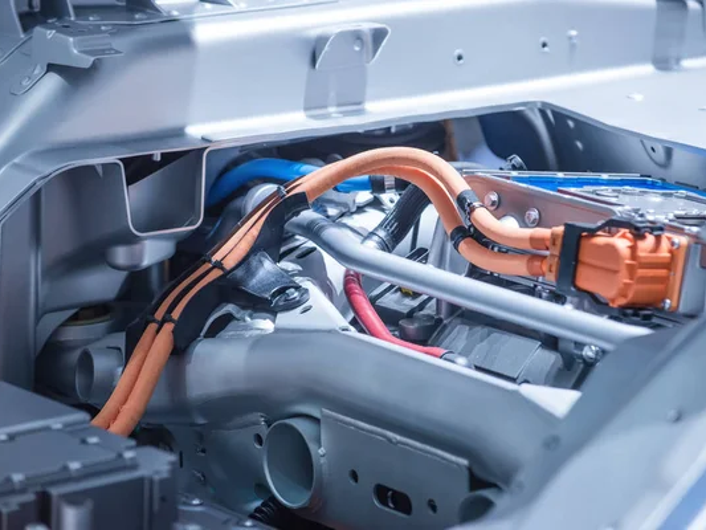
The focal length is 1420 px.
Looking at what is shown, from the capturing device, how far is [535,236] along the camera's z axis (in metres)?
2.39

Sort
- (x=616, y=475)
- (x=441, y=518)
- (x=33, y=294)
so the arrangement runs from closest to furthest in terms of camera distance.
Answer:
(x=616, y=475), (x=441, y=518), (x=33, y=294)

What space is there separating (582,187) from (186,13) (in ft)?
2.77

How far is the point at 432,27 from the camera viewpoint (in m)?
3.02

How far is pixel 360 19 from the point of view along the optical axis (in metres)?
2.92

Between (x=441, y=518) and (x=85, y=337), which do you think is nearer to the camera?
(x=441, y=518)

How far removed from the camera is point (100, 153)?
8.40 feet

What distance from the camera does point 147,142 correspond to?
2634mm

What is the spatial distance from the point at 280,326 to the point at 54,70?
619mm

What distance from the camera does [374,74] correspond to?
2.96 metres

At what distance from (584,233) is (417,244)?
0.77m

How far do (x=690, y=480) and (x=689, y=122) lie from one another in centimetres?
148

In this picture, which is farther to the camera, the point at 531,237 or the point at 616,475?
the point at 531,237

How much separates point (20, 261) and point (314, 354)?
59 centimetres

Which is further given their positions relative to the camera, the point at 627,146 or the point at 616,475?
the point at 627,146

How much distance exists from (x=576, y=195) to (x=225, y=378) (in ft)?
2.40

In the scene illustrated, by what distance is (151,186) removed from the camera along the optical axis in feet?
8.96

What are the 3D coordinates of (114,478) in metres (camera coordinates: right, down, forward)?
(-0.32, 0.29, 1.93)

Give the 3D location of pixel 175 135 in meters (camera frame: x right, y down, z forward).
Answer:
(-0.34, -0.24, 2.68)

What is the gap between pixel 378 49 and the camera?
295cm

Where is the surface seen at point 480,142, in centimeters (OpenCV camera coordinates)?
(30, -29, 331)

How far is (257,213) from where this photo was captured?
2.75 m

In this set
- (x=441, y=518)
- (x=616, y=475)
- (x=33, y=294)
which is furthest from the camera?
(x=33, y=294)
